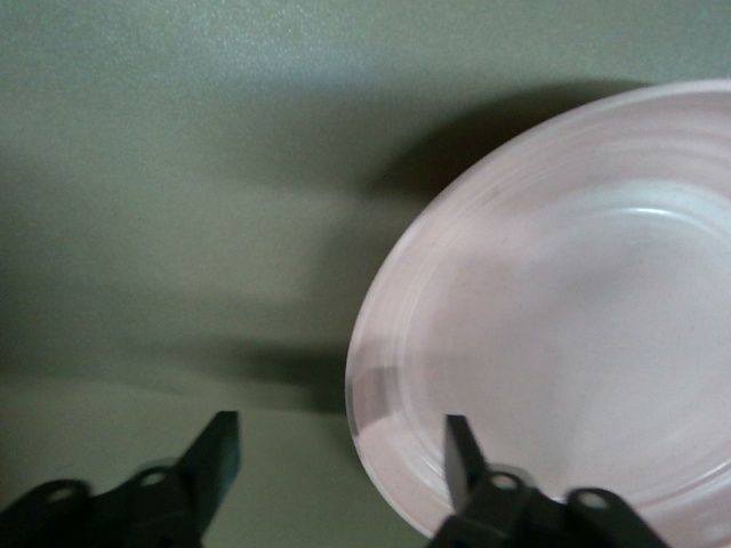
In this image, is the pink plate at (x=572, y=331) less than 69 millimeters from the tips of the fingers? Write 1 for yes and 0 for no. 0
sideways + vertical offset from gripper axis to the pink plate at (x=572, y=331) right: 89 millimeters, up: 41 millimeters
